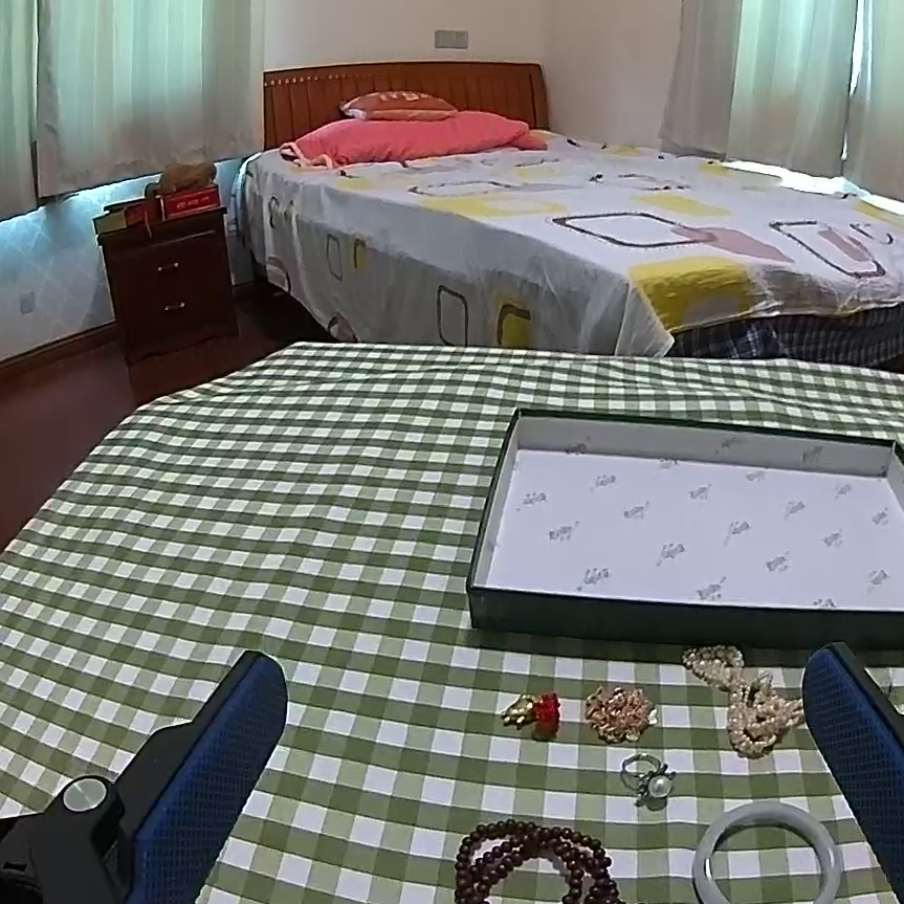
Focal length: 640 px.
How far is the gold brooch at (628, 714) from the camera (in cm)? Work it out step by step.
True span ≈ 3.8 cm
Opposite edges: (583, 714), (657, 714)
Span in the image = 657 - 583 = 74 px
Depth = focal length × true span / span in the image = 640 × 3.8 / 74 = 32.9 cm
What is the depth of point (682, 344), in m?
0.838
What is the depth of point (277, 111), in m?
2.059
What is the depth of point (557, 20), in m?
2.503
